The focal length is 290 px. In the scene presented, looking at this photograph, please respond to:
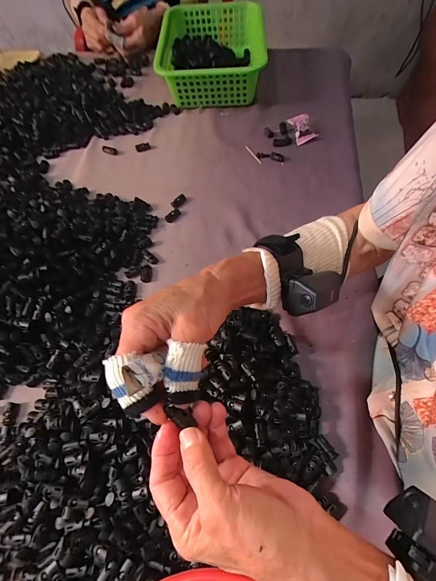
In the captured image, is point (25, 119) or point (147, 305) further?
point (25, 119)

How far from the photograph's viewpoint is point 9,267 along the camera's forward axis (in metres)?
0.411

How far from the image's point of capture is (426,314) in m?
0.264

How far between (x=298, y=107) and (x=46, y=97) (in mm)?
519

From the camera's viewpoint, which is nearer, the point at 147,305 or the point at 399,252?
the point at 147,305

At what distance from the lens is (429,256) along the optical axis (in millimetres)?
266

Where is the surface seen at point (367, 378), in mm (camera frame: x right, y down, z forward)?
(185, 109, 334)

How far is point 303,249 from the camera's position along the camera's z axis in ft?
0.986

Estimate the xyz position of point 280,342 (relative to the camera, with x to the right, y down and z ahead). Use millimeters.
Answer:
(81, 68, 361)

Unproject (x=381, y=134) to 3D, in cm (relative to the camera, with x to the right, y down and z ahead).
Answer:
(83.0, -77.0, 152.7)

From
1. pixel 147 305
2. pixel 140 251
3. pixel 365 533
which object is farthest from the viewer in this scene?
pixel 140 251

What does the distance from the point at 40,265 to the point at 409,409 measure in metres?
0.487

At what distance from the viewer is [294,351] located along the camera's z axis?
35.9 centimetres

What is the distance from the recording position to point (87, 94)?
66.9cm

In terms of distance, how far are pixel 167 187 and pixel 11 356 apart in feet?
1.271

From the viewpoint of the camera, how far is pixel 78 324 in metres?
0.407

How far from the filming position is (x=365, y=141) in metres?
1.508

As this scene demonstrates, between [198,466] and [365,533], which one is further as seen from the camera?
[365,533]

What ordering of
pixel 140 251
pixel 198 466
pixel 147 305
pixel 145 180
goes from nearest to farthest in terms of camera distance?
pixel 198 466 → pixel 147 305 → pixel 140 251 → pixel 145 180

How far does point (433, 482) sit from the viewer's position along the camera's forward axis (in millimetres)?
228

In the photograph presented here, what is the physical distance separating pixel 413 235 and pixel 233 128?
502 millimetres

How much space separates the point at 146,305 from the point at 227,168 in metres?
0.460

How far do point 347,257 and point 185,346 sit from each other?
8.54 inches
